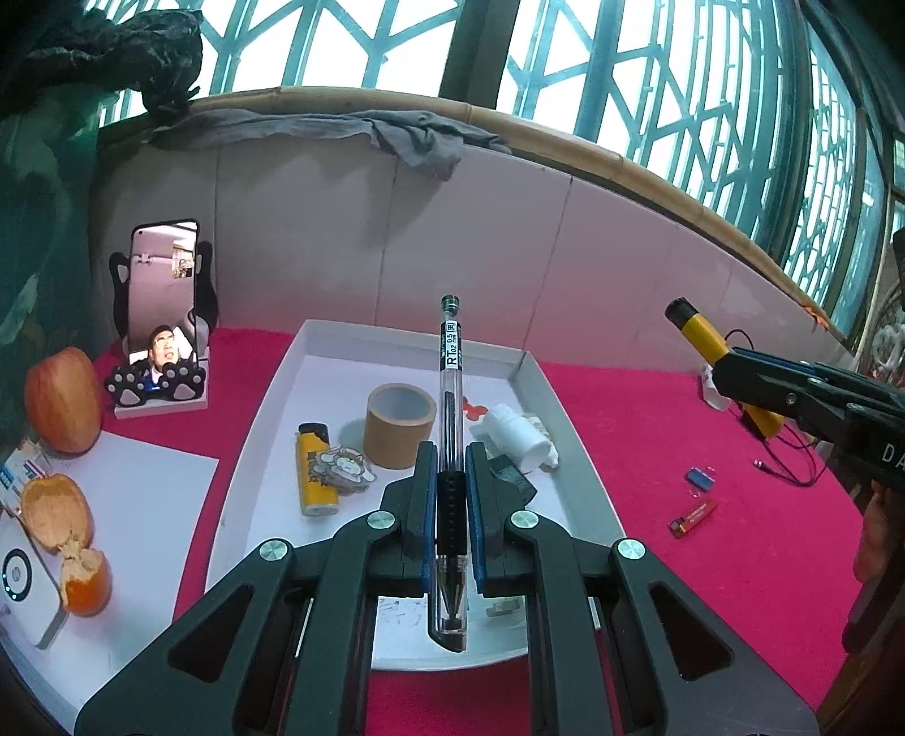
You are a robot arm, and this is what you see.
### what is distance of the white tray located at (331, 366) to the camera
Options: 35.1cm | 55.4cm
35.1cm

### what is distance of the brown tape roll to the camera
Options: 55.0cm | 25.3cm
25.3cm

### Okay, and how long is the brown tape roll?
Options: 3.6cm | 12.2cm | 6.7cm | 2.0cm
6.7cm

